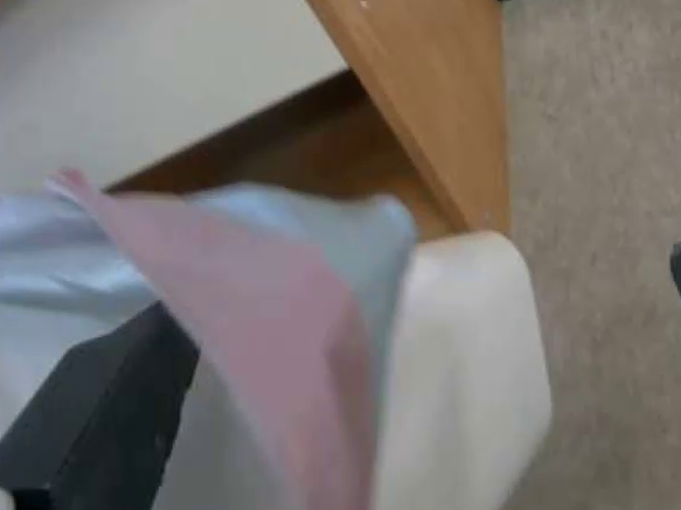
Q1. Let me know the depth of pixel 439,43. Round it. Say it as you would aloud.
A1. fifty-three centimetres

Q2. How far is pixel 479,21 from pixel 511,54? Round it. Say it as you would aloud.
A2. seven centimetres

Q3. How far does the camera sit from pixel 675,367? Round it. Say it as you would aloud.
A3. forty-seven centimetres

Q4. In this picture, how far from the camera is pixel 616,131? Round it. Say it as you would aloud.
A4. fifty-seven centimetres

Q5. Does pixel 117,142 lie farther from the camera than pixel 258,166?
A5. nope

Q6. how far away is pixel 675,367 from pixel 616,131
Round it. Say it as you would aloud.
A6. twenty centimetres

